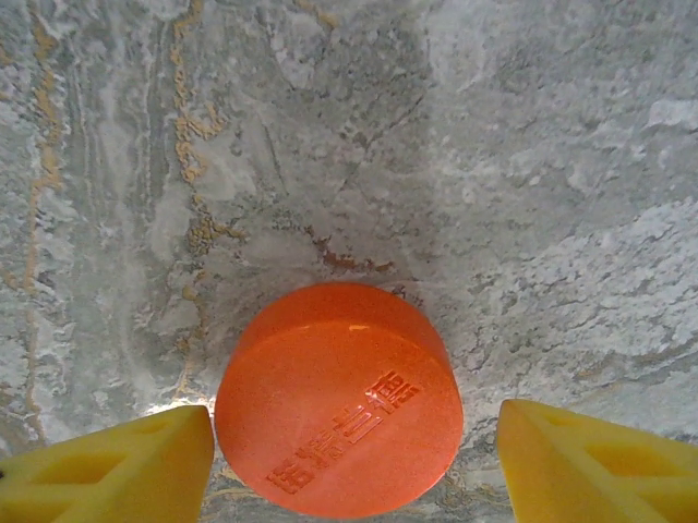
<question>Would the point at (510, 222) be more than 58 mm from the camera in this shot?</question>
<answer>yes</answer>
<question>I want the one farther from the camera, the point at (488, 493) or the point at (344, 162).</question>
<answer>Farther: the point at (488, 493)</answer>
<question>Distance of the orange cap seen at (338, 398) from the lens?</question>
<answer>Roughly 83 mm.</answer>
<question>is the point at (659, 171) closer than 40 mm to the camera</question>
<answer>no</answer>
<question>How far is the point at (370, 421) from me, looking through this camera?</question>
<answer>85 mm from the camera.</answer>
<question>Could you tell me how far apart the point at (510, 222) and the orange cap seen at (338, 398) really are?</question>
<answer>Estimated: 50 mm.</answer>
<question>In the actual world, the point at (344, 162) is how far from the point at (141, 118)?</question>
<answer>The distance is about 40 mm.</answer>
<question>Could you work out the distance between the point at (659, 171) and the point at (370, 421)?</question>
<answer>approx 77 mm</answer>
